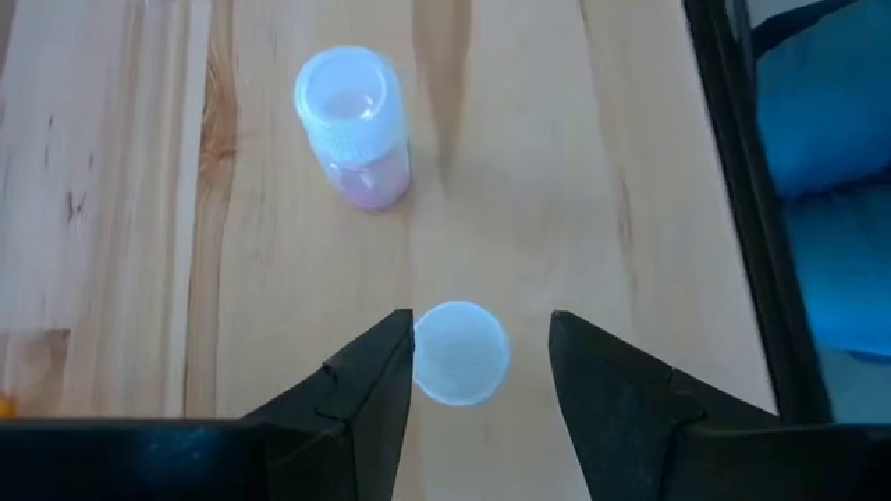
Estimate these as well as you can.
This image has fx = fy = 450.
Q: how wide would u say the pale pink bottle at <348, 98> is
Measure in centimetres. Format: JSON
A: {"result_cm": 3.1}
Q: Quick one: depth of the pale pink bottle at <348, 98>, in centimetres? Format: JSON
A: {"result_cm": 13.9}
